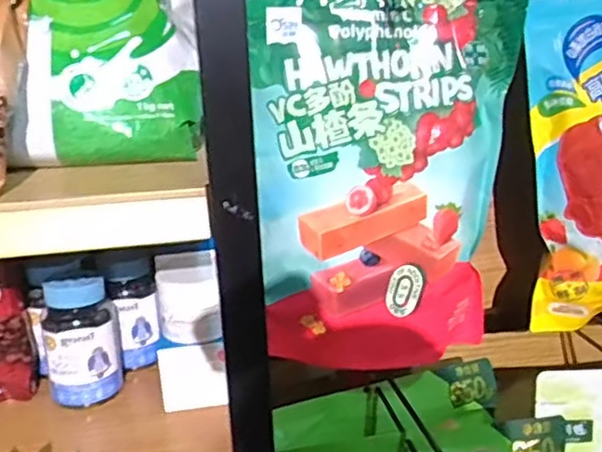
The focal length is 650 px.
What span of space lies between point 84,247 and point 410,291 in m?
0.32

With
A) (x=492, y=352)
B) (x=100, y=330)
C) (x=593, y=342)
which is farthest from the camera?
(x=492, y=352)

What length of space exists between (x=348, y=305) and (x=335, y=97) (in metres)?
0.20

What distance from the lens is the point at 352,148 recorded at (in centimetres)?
60.1

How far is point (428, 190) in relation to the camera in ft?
1.98

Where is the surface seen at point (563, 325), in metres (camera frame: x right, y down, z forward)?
(0.290, 0.110, 0.701)

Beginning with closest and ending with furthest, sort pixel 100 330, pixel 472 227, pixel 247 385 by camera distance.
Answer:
pixel 247 385, pixel 100 330, pixel 472 227

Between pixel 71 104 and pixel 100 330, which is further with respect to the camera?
pixel 100 330

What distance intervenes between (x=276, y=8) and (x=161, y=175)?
8.56 inches

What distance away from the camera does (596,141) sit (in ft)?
2.12

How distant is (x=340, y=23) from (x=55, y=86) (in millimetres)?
258

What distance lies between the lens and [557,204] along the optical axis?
65.2 cm

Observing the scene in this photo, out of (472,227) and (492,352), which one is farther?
(492,352)

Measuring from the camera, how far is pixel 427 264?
619mm

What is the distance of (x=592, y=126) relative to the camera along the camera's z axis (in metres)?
0.64

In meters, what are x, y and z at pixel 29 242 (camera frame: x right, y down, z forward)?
(-0.172, 0.010, 0.418)

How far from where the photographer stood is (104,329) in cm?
57.0

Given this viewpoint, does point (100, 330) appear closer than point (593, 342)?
Yes

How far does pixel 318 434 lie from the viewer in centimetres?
68.2

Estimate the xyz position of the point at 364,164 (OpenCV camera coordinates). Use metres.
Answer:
(0.060, -0.058, 0.603)

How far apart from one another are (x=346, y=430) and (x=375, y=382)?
0.06 meters

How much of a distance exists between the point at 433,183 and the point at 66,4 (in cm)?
34.2

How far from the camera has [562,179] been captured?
644 millimetres
